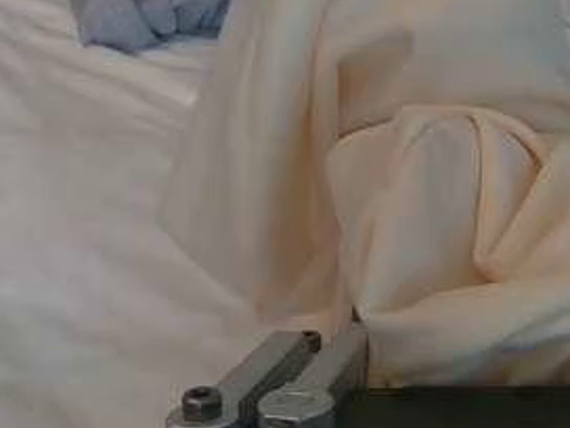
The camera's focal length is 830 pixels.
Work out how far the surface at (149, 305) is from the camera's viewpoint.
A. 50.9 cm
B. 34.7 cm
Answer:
A. 50.9 cm
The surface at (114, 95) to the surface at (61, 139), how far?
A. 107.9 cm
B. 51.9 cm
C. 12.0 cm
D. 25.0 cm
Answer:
C. 12.0 cm
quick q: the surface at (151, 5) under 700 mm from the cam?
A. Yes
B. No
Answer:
B. No
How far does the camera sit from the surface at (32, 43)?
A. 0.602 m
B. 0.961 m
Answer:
B. 0.961 m
